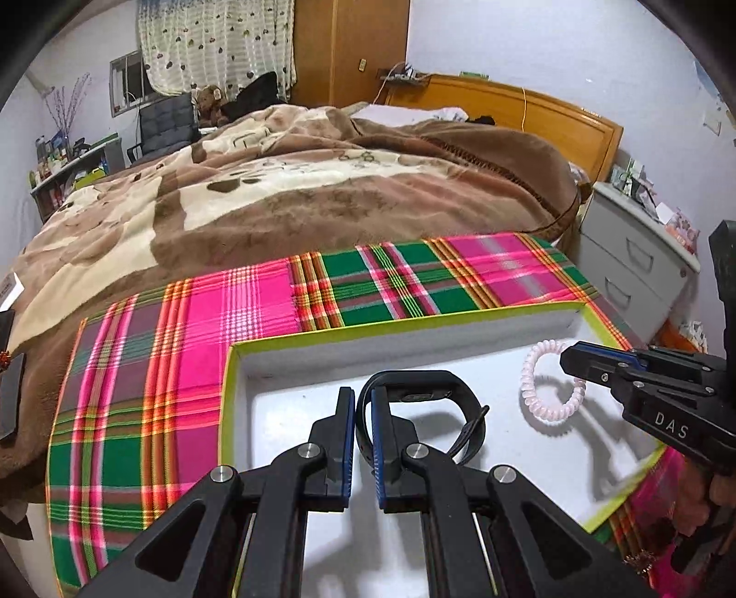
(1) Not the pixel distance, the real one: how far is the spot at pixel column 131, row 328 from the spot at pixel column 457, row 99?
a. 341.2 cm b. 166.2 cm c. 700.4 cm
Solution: b. 166.2 cm
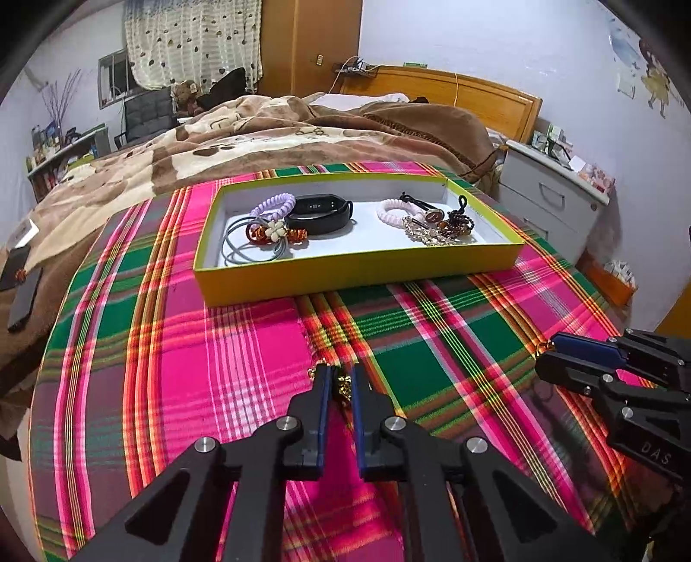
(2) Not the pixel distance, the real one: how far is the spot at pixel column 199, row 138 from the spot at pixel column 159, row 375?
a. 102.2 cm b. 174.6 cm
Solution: a. 102.2 cm
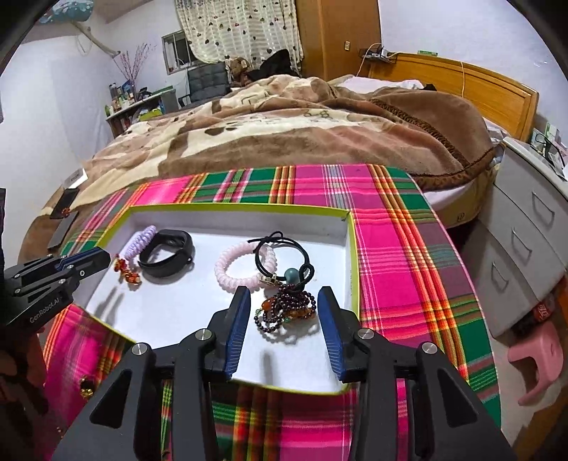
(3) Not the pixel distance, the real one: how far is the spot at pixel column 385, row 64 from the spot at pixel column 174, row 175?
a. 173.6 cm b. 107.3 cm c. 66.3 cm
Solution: a. 173.6 cm
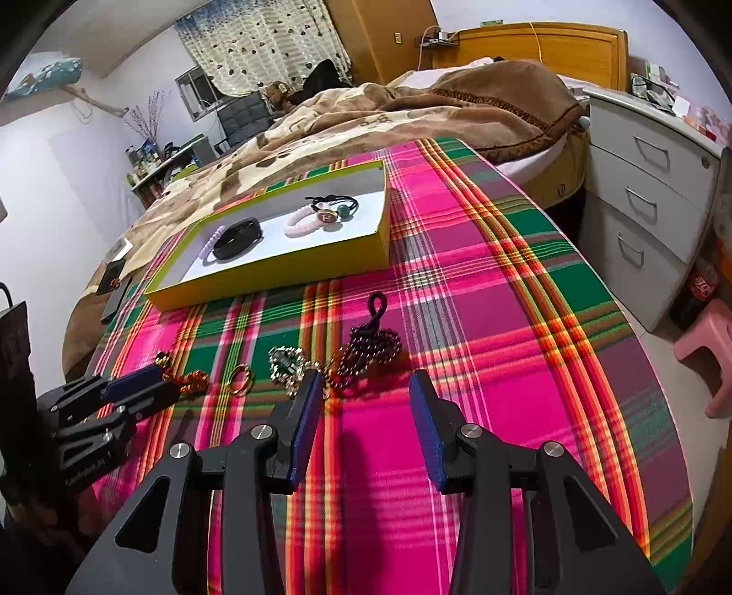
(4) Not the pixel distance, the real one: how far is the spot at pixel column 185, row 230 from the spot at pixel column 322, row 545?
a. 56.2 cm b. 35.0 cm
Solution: a. 56.2 cm
